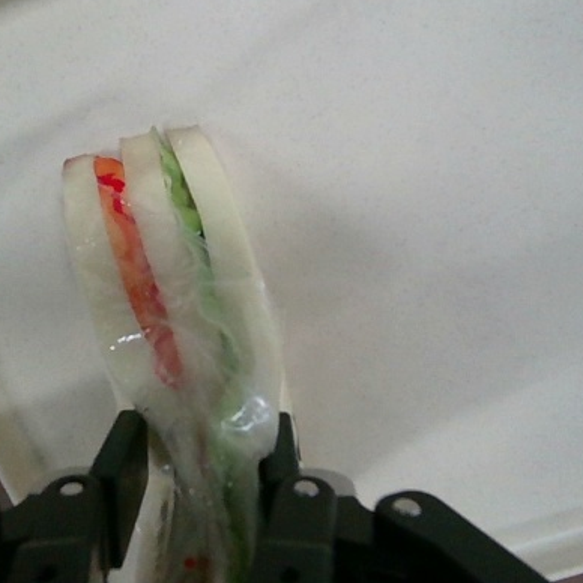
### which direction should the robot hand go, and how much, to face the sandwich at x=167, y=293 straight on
left by 1.0 cm, then up by 4.3 cm

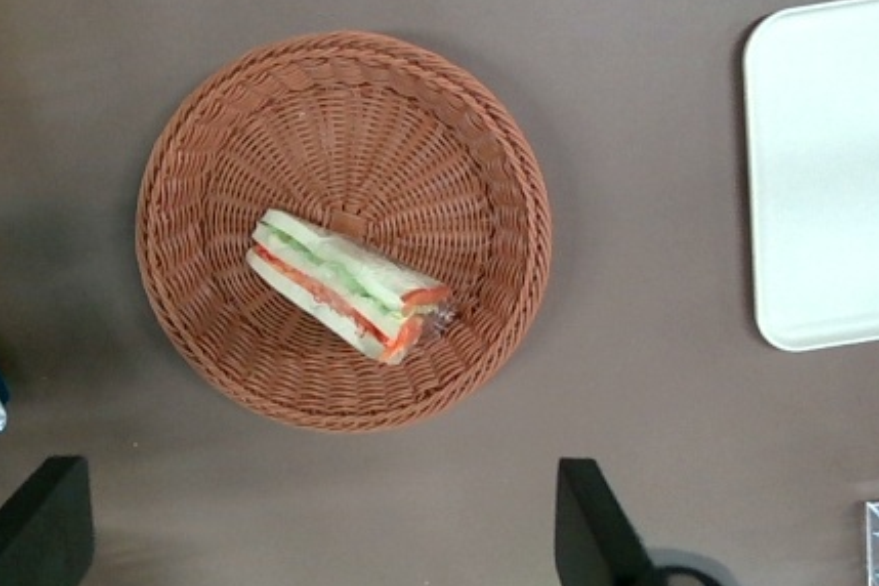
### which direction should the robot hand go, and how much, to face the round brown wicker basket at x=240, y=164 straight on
left by 9.4 cm, then up by 1.9 cm

